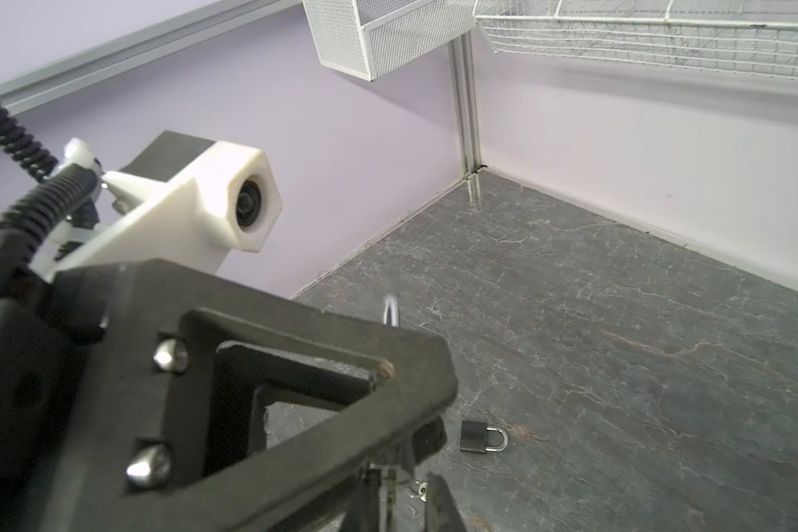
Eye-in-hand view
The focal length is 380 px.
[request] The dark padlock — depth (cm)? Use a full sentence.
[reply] The z-distance from the camera to the dark padlock is 42.4 cm.
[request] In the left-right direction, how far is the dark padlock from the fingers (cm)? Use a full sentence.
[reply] The lateral offset of the dark padlock from the gripper fingertips is 8.7 cm to the right.
